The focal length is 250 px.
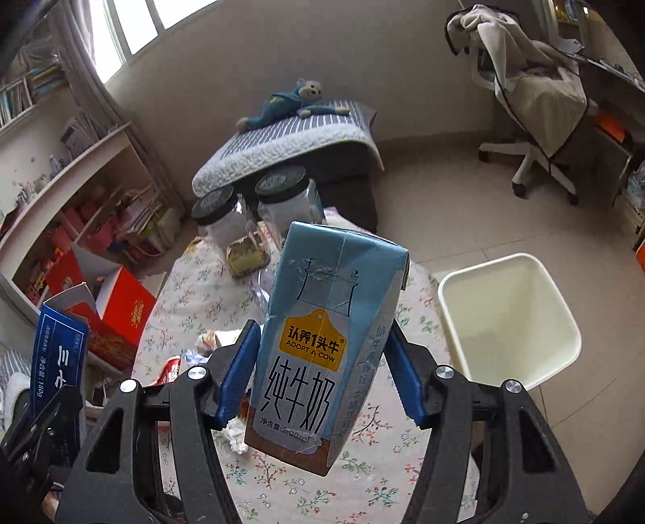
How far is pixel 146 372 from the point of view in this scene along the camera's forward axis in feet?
1.284

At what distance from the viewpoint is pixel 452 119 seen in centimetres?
104.1

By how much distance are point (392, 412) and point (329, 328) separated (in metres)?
0.250

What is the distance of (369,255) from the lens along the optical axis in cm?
9.2

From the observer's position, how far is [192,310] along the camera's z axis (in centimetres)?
47.5

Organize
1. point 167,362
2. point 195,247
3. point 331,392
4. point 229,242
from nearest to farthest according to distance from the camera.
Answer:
1. point 331,392
2. point 167,362
3. point 229,242
4. point 195,247

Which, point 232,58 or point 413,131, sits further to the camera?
point 413,131

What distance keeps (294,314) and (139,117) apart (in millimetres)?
1571

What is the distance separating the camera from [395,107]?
1.029 meters

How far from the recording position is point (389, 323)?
0.302ft

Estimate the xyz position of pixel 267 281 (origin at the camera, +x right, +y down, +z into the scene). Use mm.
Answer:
(-94, 30, 415)

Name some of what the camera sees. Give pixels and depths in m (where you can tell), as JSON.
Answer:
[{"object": "light-blue milk carton", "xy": [322, 322], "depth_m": 0.094}, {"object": "white bin", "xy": [508, 318], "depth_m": 0.416}, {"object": "draped office chair", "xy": [535, 92]}]

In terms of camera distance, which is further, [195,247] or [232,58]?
[232,58]

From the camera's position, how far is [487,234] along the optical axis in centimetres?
71.8

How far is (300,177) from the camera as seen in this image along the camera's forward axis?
0.386 m

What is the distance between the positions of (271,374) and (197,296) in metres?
0.475

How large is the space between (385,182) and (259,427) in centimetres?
110.3

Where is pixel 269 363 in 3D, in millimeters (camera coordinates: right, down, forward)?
(-23, 43, 99)
